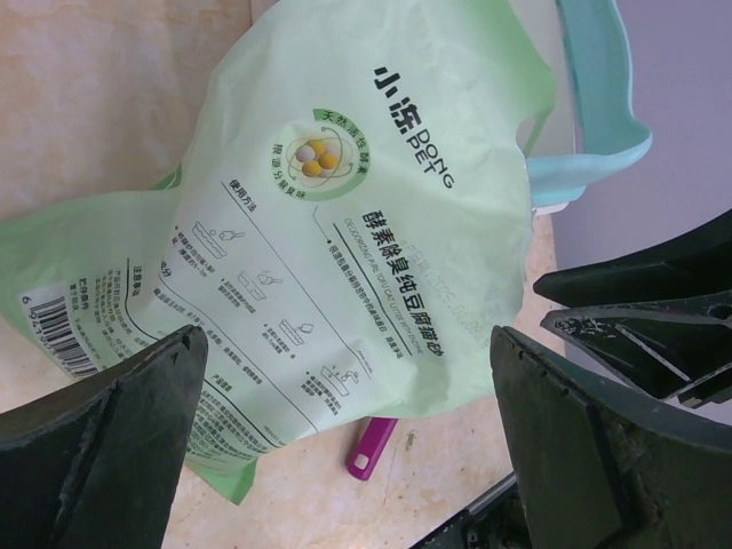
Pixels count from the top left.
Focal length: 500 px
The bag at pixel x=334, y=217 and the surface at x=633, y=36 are 29.6 inches apart.
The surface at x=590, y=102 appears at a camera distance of 25.2 inches.
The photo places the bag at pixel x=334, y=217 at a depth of 9.9 inches.
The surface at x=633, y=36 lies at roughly 30.3 inches from the camera.
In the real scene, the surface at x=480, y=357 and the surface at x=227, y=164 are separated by 7.9 inches, point to point.
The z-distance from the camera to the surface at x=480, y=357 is 12.6 inches.
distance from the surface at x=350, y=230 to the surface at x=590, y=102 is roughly 20.6 inches
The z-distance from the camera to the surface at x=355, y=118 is 9.0 inches.
